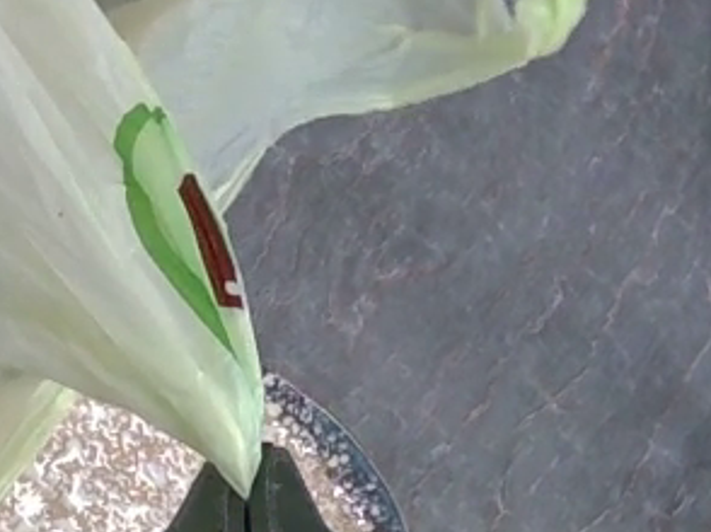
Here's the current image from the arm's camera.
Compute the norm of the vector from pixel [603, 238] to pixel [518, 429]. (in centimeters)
Roughly 13.7 cm in a straight line.
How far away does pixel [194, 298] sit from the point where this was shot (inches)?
Maybe 5.3 in.
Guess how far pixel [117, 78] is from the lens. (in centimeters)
Its depth is about 14.6 cm.
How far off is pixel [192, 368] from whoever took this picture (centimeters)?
The depth is 13.0 cm.
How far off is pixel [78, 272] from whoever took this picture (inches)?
5.4 in from the camera.
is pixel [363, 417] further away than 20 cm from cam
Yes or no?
Yes
